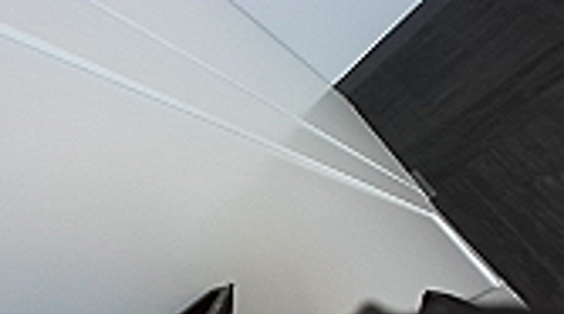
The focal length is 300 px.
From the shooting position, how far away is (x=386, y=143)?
107.5 cm

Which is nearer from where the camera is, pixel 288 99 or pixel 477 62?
pixel 288 99

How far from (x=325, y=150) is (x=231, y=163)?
9.91 inches

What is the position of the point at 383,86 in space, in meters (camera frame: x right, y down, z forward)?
(0.388, -0.272, 1.142)

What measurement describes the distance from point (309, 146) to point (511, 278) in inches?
27.56

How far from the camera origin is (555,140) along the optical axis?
0.781m

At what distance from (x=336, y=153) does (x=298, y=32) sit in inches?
23.57

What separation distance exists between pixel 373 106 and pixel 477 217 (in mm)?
520

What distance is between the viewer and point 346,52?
1089mm

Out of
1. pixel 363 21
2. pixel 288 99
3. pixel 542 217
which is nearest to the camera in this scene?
pixel 288 99

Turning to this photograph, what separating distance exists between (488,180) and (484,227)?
13.4 centimetres

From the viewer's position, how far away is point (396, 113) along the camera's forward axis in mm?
1078

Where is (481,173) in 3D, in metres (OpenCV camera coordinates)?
(0.578, 0.049, 0.864)

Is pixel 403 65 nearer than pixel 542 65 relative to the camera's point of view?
No

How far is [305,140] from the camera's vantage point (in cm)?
45.9

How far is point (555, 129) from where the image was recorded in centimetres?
78.7

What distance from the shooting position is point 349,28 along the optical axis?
1020 mm

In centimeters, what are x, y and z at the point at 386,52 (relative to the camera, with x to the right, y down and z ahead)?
(40.3, -40.3, 114.8)

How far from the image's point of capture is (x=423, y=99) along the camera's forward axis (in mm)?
1029

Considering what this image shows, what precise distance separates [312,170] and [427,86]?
32.48 inches

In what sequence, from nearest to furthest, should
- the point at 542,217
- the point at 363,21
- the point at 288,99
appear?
1. the point at 288,99
2. the point at 542,217
3. the point at 363,21

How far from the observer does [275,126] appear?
406 millimetres

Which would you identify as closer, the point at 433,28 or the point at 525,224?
the point at 525,224
